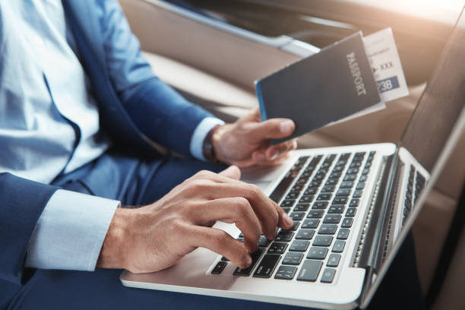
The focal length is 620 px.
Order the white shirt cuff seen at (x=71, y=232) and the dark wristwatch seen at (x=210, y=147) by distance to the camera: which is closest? I'd say the white shirt cuff.
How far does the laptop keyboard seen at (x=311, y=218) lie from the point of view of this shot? I'd estimate 56.5 centimetres.
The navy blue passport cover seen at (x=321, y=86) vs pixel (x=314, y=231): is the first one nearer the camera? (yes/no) no
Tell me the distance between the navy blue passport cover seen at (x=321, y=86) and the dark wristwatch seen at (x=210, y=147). 17.7 centimetres or so.
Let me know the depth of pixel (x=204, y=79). Its depth is about 97.8 centimetres.
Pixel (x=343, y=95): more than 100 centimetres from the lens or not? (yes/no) no
